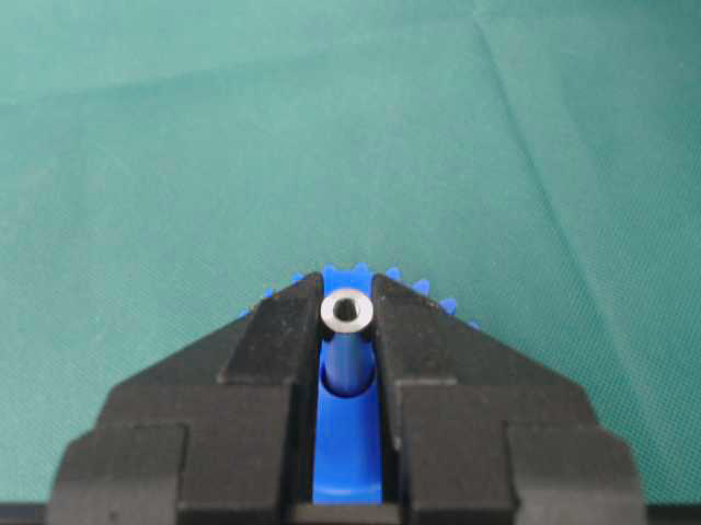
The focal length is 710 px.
Report the depth value at the spot at column 335, row 47.
A. 1.036 m
B. 1.933 m
C. 0.298 m
D. 0.556 m
C
Estimate the camera's range to the spot at column 136, row 473.
A. 0.044 m
B. 0.014 m
C. 0.078 m
D. 0.024 m
C
What distance separates the spot at column 365, row 440 from the camera?
A. 0.166 m
B. 0.542 m
C. 0.300 m
A
what depth is the spot at column 573, row 233 at
A. 0.383 m
B. 0.245 m
B
Camera-to-spot at column 230, row 458 range?
A. 0.080 m
B. 0.047 m
A
What's the distance between the spot at column 169, row 486 and the spot at column 501, row 174?
A. 0.335 m
B. 0.126 m
C. 0.205 m
D. 0.545 m
C
